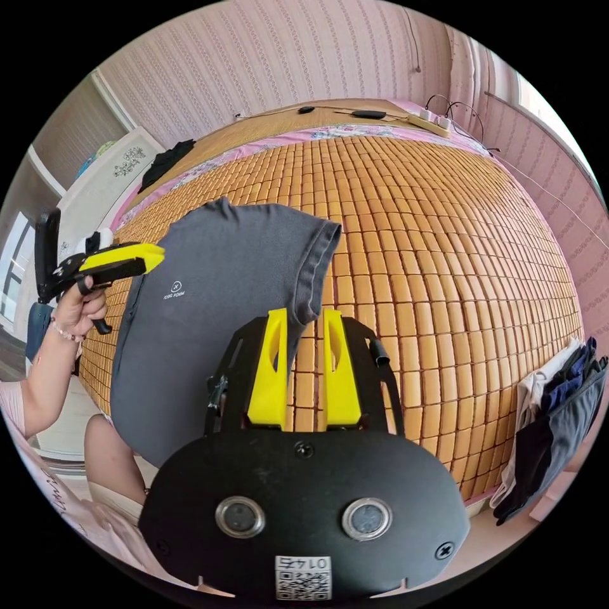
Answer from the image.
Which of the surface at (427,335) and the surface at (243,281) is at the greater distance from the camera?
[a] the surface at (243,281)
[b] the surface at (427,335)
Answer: [a]
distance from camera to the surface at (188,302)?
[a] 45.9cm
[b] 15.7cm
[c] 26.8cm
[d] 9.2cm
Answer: [c]
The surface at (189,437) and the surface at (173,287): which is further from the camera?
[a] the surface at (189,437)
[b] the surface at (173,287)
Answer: [b]
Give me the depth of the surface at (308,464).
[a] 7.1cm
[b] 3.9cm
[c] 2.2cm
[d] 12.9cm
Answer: [b]
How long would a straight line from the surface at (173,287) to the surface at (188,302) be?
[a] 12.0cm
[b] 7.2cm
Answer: [b]
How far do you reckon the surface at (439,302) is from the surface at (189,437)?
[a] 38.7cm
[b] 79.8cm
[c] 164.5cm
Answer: [a]
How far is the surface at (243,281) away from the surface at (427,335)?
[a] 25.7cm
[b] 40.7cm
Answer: [a]
